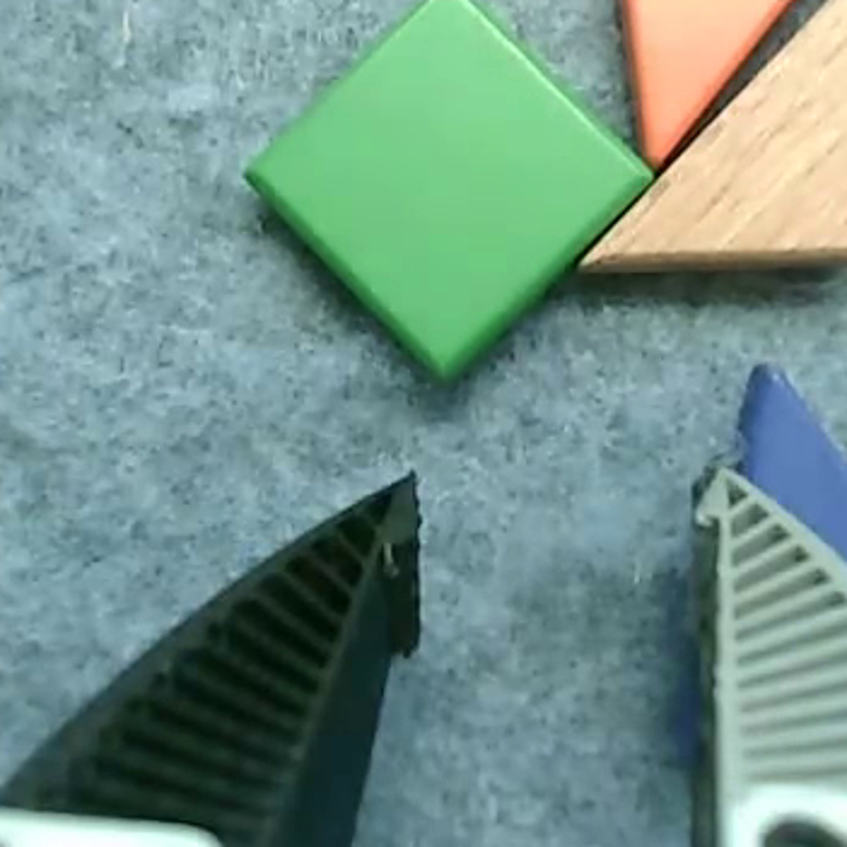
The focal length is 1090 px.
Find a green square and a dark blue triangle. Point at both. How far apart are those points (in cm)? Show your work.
Green square: at (450, 179), depth ~ 12.8 cm
Dark blue triangle: at (792, 459), depth ~ 12.4 cm
Difference across the image ~ 5.1 cm
Depth difference = 12.8 - 12.4 = 0.4 cm
Total distance = sqrt(difference across the image**2 + depth difference**2) = sqrt(5.1**2 + 0.4**2) = 5.1 cm
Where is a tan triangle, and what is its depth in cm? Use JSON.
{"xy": [770, 187], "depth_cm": 12.7}
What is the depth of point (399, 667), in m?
0.132
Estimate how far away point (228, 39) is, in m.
0.140
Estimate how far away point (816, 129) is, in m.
0.128
